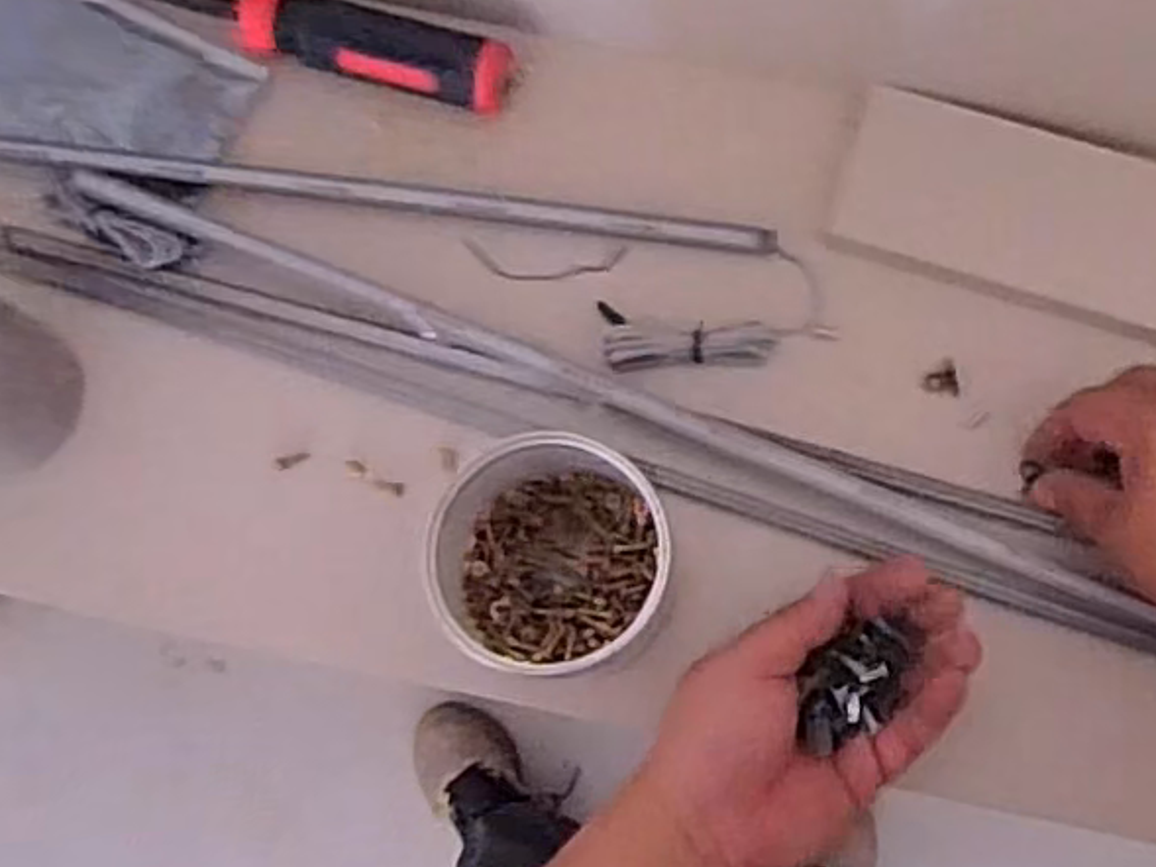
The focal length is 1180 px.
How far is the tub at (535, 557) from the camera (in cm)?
51.2
